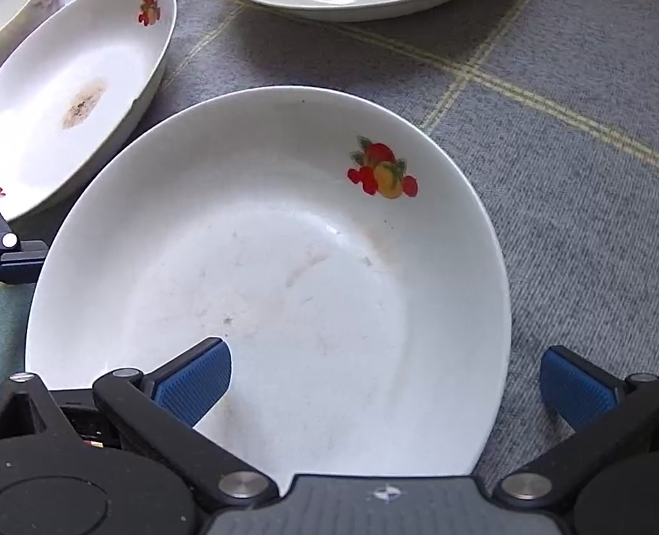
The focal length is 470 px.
Query: What is the distance between the camera and the spot at pixel (150, 358)?
Result: It's about 7.3 inches away.
Query: Check if the spot at pixel (469, 251) is closer to camera than the spot at pixel (630, 93).
Result: Yes
Query: If I'm looking through this camera, how far away is the spot at pixel (640, 62)?
Result: Looks like 7.0 inches.
Query: What is the depth value of the spot at pixel (335, 133)?
Result: I'd say 6.8 inches.
Query: Compared with the spot at pixel (525, 456), is the spot at pixel (289, 274) farther from the camera?
Result: Yes
Query: Find the real distance, not the image one, between the spot at pixel (469, 251) and the spot at pixel (150, 358).
Result: Roughly 5.1 inches in a straight line.
Query: The spot at pixel (640, 62) is how far from the spot at pixel (335, 133)?
Result: Around 6.0 inches.
